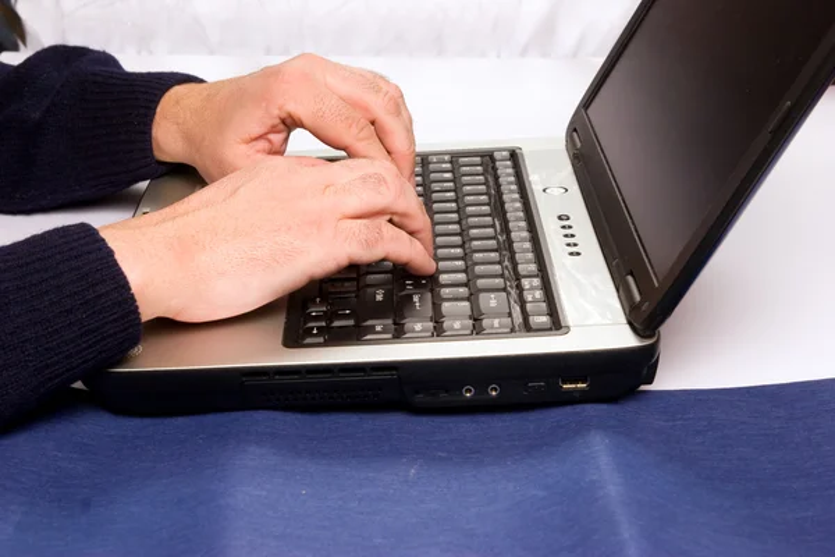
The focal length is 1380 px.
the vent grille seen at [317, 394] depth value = 24.1 inches.
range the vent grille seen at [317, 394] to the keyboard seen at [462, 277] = 3.7 inches.
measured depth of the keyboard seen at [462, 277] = 25.8 inches.
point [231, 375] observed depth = 23.8 inches.
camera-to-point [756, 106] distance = 23.2 inches.
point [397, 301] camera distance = 25.1 inches.
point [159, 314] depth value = 24.4 inches.
